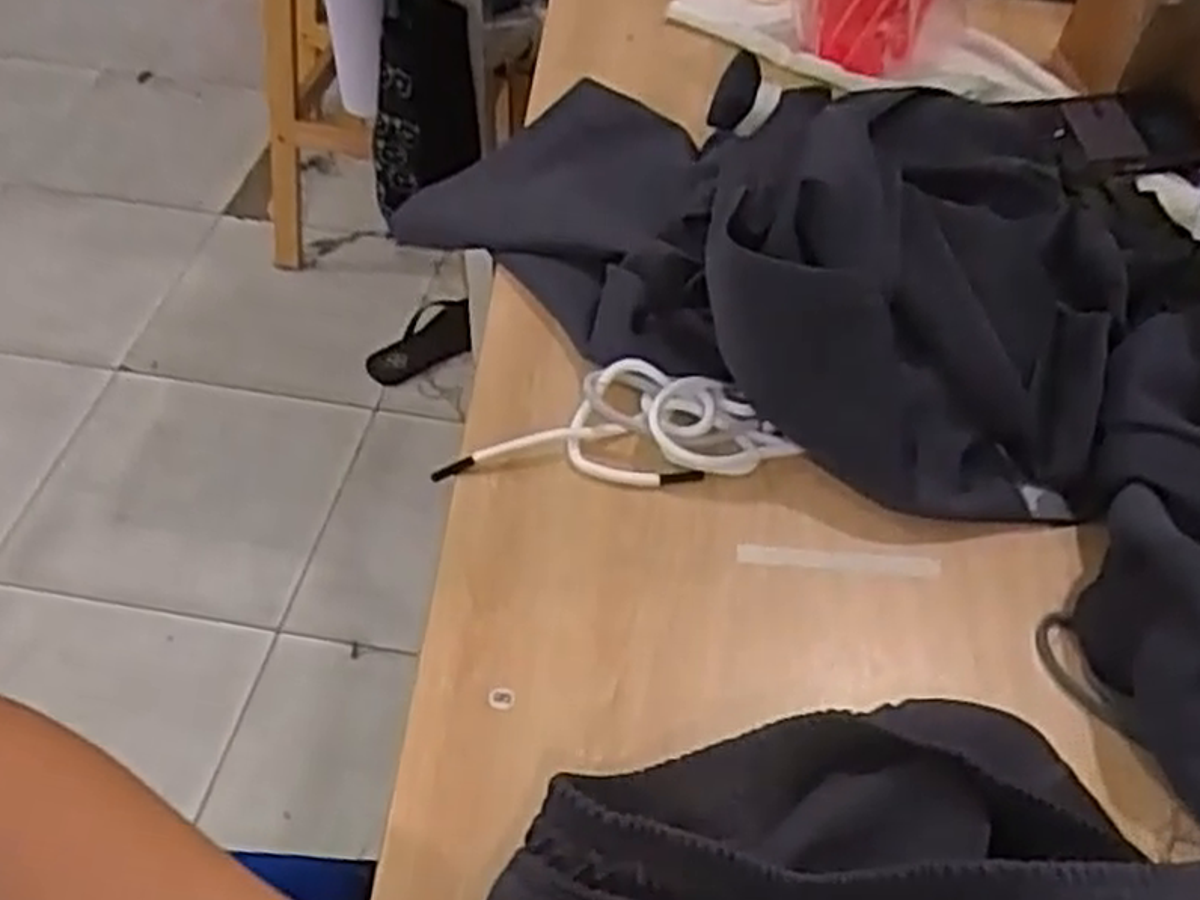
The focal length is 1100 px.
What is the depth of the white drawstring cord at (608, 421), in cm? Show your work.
Edge pixels: (456, 458), (799, 456)
Real span ≈ 17.6 cm
Span in pixels = √((799 - 456)² + (458 - 456)²) = 343 px
Depth = focal length × real span / span in pixels = 1100 × 17.6 / 343 = 56.4 cm
